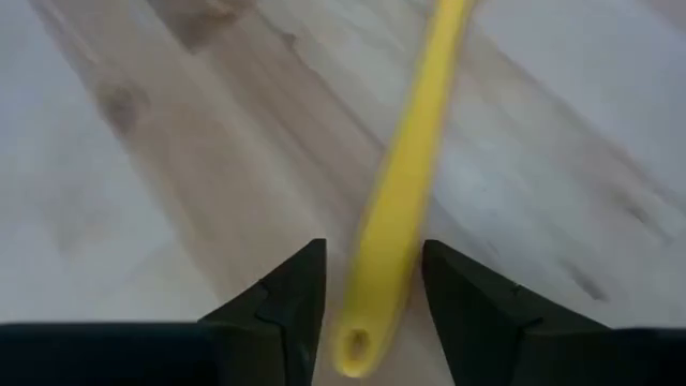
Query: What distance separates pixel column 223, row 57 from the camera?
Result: 13.6cm from the camera.
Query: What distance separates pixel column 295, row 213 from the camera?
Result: 11.9cm from the camera.
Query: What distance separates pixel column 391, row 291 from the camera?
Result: 10.4cm from the camera.
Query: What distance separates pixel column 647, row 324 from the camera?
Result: 9.6cm from the camera.
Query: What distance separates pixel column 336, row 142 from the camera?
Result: 12.2cm from the camera.
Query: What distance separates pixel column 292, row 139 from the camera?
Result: 12.4cm from the camera.
